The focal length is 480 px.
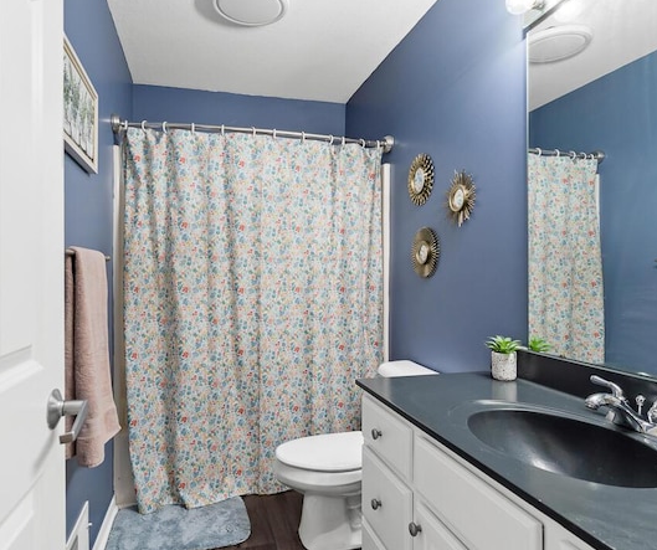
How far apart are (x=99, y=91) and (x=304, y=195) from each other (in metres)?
1.10

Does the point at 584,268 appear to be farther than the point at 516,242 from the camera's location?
No

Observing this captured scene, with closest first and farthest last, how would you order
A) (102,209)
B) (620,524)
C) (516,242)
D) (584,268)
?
(620,524) < (584,268) < (516,242) < (102,209)

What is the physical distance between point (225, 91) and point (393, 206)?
1418 mm

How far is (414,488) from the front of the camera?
4.17 feet

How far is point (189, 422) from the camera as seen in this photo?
100 inches

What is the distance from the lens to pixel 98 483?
2076 millimetres

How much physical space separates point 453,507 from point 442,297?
120cm

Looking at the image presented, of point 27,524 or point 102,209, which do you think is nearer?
point 27,524

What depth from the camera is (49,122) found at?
95cm

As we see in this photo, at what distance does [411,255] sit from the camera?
248cm

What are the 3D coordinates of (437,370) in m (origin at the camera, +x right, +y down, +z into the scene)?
(0.51, 0.44, 2.19)

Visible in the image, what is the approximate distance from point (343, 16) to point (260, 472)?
2.40 meters

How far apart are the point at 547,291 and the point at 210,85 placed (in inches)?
98.9

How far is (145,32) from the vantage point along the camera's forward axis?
8.20 ft

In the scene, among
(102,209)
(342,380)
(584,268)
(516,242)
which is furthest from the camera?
(342,380)

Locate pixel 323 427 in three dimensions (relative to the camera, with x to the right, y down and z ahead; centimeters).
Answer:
(-3, 88, 273)

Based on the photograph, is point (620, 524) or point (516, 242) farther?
point (516, 242)

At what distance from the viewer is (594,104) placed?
138cm

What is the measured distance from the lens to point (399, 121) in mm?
2614

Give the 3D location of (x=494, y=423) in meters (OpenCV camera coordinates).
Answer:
(0.45, 0.41, 1.28)

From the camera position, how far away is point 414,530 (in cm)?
124

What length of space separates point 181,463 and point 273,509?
1.76 ft
